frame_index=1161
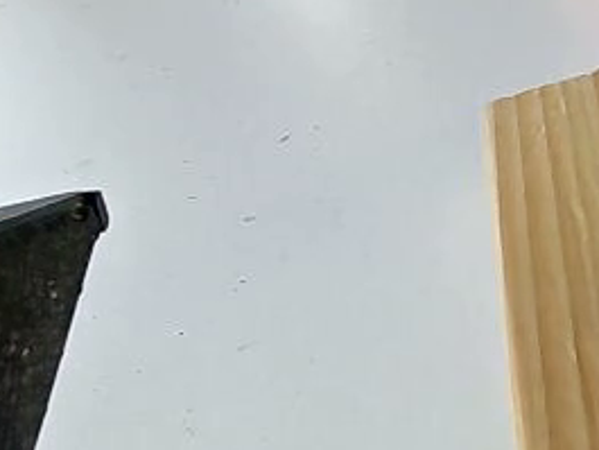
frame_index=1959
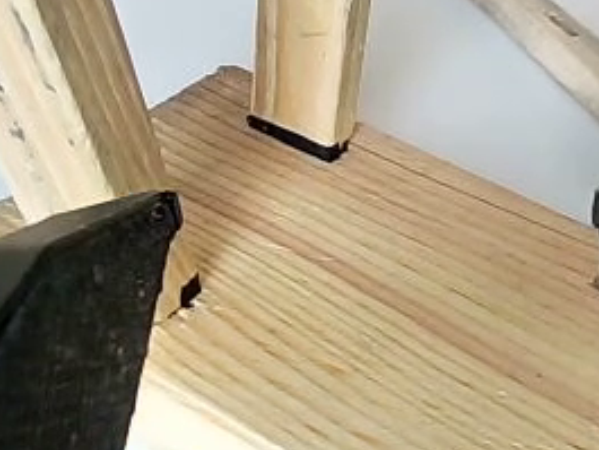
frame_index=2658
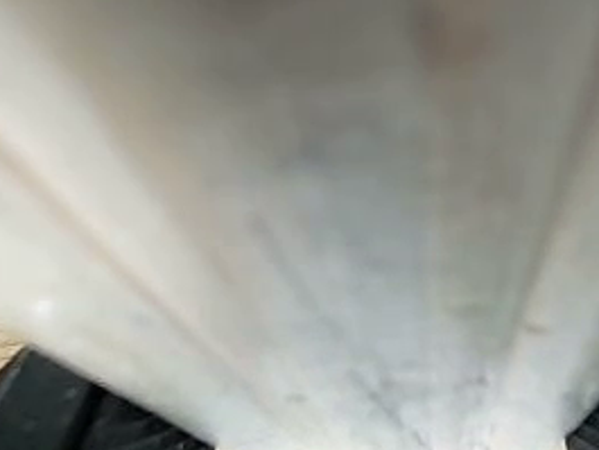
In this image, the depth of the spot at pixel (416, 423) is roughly 7.2 centimeters.
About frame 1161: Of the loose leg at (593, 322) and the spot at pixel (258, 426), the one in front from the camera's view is the loose leg at (593, 322).
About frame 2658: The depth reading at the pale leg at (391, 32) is 4.1 centimeters.
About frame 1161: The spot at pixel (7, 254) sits 8.1 centimeters from the camera.
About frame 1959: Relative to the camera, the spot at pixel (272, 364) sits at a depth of 19.2 centimeters.
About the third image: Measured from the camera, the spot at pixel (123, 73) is 4.6 centimeters away.
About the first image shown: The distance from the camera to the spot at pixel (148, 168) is 21.3 centimeters.
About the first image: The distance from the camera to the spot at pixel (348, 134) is 18.2 centimeters.
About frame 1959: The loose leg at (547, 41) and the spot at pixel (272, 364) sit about 27.3 centimeters from each other.
